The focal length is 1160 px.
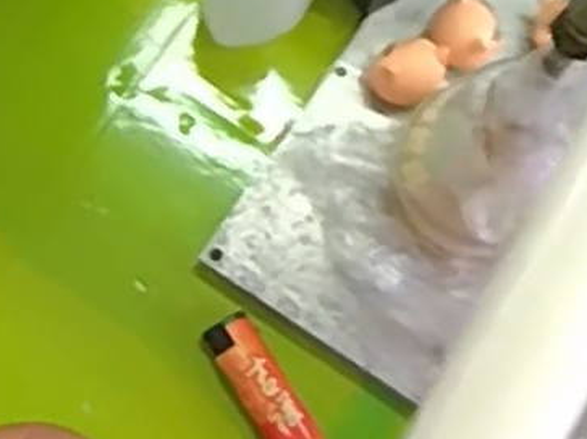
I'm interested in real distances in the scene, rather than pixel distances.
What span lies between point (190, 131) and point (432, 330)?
129 mm

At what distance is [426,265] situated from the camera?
1.550 feet

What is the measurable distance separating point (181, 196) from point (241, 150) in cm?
3.2

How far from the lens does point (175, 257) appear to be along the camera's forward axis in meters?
0.478

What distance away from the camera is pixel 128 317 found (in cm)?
47.5

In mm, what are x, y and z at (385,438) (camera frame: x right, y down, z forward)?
(36, 88, 471)

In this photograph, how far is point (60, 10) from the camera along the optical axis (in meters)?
0.498

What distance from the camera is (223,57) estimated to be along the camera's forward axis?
0.544 m

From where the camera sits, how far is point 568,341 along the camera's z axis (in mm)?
178

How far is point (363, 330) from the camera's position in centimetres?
46.6

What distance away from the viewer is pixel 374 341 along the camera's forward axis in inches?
18.31

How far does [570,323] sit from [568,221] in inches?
0.61

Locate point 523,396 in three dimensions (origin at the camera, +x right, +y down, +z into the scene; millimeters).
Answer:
(33, 26, 174)

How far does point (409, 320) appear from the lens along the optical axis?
468 mm

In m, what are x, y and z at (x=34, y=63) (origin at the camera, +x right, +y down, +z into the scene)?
(-0.110, -0.067, 0.491)
